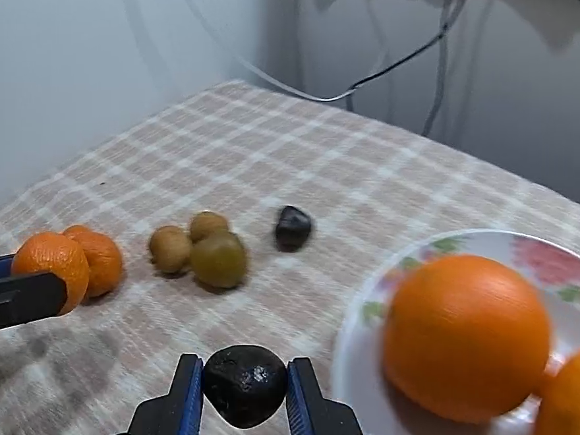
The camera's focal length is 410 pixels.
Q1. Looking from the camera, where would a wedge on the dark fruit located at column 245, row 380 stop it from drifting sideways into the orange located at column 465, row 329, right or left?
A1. right

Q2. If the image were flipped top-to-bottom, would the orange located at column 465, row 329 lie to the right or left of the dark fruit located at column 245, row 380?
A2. right

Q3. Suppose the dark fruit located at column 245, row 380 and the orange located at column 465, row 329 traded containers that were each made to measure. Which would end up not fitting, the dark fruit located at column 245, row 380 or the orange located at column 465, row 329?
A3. the orange

